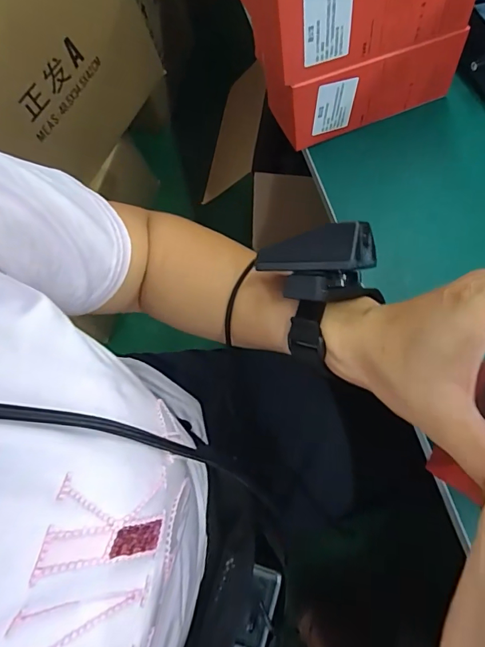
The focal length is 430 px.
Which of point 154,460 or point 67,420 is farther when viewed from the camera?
point 154,460

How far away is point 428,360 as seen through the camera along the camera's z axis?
0.193m

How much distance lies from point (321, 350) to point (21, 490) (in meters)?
0.147

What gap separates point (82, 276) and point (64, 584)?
0.501 feet

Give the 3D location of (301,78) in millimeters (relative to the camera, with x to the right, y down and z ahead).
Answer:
(53, -211, 322)

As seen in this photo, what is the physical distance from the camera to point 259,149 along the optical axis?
34.96 inches

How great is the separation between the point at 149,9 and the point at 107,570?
4.259 feet

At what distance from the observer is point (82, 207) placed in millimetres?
285

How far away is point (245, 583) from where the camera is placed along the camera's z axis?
0.382 meters

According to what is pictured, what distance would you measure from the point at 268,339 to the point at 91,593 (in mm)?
143

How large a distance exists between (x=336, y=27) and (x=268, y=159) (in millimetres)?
634

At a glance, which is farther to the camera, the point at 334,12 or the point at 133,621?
the point at 334,12

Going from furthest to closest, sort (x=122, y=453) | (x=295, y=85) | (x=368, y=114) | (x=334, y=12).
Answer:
(x=368, y=114) > (x=295, y=85) > (x=334, y=12) > (x=122, y=453)

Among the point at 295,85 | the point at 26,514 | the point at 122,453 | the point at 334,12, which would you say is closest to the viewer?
the point at 26,514

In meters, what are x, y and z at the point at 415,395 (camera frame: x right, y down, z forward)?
(0.085, 0.029, 0.198)

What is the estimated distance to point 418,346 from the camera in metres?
0.199

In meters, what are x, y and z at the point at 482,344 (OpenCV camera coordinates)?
(0.107, 0.007, 0.174)

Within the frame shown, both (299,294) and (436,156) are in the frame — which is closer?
(299,294)

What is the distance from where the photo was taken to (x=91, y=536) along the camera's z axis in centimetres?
21.5

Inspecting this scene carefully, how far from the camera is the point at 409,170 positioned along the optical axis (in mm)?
441

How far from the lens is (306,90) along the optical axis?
335mm

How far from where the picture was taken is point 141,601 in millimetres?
234
